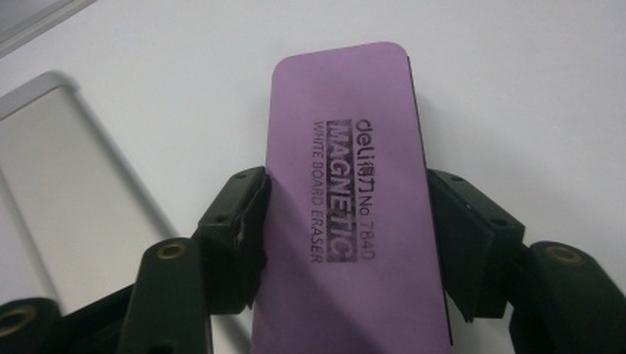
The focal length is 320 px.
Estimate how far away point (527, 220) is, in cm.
11.8
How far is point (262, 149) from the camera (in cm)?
14.5
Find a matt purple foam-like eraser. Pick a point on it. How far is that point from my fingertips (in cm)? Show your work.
Where the fingertips would meet: at (337, 195), depth ≈ 11.2 cm
Matt purple foam-like eraser: at (350, 295), depth ≈ 7.6 cm
Forward = object depth − fingertip depth = 7.6 − 11.2 = -3.6 cm
Right of the fingertips ≈ 0.0 cm
Down from the fingertips ≈ 2.2 cm
Total distance = √(forward² + right² + down²) = √((-3.6)² + 0.0² + 2.2²) = 4.2 cm
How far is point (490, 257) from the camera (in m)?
0.066
